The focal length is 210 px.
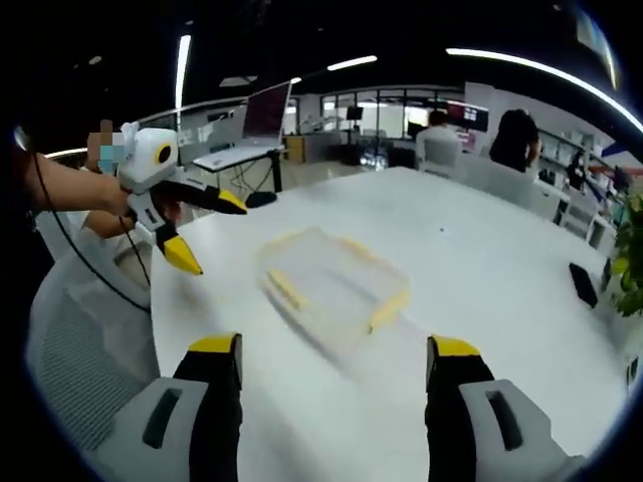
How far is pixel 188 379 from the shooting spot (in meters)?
0.058

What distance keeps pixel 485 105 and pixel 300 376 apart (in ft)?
19.683

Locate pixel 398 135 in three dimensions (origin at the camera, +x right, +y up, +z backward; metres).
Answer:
(1.759, 2.828, -4.773)

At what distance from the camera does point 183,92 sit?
3.414 m

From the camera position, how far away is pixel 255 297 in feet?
0.943

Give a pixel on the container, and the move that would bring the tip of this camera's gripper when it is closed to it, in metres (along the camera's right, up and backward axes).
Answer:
(333, 282), offset (-0.007, -0.001, -0.187)

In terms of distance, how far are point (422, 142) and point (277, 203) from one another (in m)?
1.921

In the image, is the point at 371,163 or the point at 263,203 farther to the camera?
the point at 371,163

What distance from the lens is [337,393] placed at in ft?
0.569

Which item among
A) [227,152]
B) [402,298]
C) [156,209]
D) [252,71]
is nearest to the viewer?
[156,209]

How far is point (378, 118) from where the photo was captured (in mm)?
4827

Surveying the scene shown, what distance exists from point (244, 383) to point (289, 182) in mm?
3582

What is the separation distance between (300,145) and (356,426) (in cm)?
531.6

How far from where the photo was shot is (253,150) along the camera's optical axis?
68.3 centimetres

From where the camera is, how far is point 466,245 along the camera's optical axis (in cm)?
39.4

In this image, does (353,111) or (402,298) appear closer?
(402,298)

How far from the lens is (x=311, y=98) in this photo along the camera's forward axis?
4977 millimetres

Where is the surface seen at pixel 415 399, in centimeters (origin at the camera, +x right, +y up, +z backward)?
(8.5, -15.4, -15.9)
